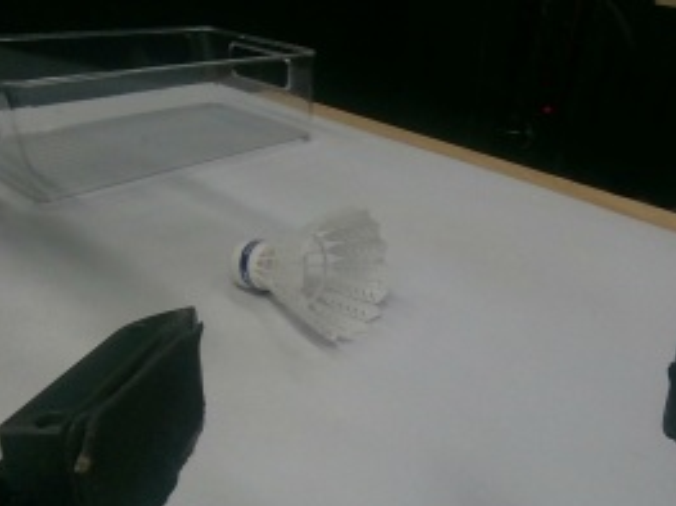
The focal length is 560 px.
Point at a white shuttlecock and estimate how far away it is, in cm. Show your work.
Pixel: (320, 268)
Endpoints: (299, 232), (335, 340)
Apparent size = √((335 - 299)² + (340 - 232)²) = 114 px
Physical size ≈ 5.3 cm
Distance from the camera = focal length · physical size / apparent size = 560 · 5.3 / 114 = 26.0 cm
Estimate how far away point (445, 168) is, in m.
0.48
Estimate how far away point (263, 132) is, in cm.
47.6
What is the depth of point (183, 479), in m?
0.19
